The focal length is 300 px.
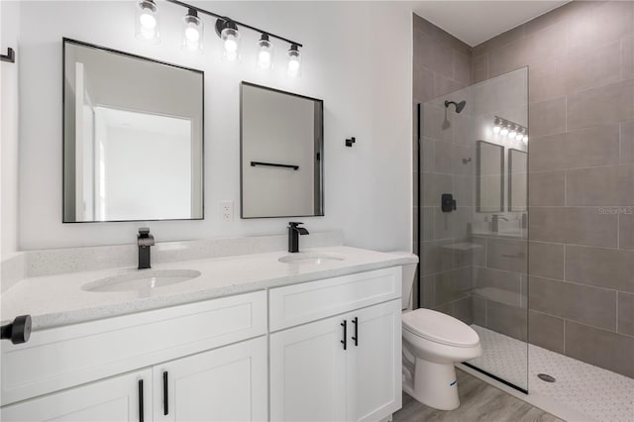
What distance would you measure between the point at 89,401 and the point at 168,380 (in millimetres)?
198

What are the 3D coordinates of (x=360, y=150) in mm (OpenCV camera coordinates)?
(308, -435, 2131)

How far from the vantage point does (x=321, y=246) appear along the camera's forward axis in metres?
1.91

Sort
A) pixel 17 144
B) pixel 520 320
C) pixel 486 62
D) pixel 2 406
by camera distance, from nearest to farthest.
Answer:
pixel 2 406 < pixel 17 144 < pixel 520 320 < pixel 486 62

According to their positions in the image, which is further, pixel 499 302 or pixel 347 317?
pixel 499 302

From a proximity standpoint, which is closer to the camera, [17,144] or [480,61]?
[17,144]

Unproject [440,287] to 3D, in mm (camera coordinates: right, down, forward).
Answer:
(990, 616, 2393)

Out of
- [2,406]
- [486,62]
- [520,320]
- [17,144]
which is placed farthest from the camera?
[486,62]

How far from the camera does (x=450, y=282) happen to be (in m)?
2.38

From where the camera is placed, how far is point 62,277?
114cm

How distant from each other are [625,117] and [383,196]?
166cm

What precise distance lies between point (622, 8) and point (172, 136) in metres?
2.98

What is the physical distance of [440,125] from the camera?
2322 millimetres

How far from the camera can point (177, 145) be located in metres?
1.46

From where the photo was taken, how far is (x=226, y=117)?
1.59 metres

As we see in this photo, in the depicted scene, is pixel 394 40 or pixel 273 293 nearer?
pixel 273 293

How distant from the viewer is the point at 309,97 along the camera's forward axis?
1.90m

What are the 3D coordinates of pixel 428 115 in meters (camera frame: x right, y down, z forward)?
(0.89, -0.77, 2.39)

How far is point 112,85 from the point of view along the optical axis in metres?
1.32

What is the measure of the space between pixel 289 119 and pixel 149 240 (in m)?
1.04

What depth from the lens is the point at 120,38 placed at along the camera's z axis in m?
1.33

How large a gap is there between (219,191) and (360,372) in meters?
1.14

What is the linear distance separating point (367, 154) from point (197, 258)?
1.34m
